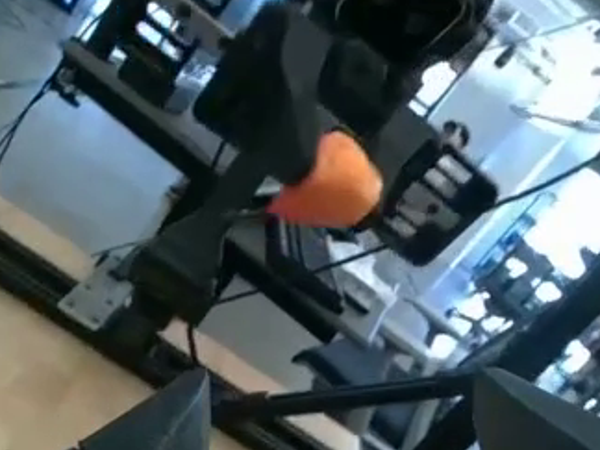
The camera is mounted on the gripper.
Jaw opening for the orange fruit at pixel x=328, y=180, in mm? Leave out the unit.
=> 30
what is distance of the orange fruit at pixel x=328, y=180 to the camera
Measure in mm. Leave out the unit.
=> 192
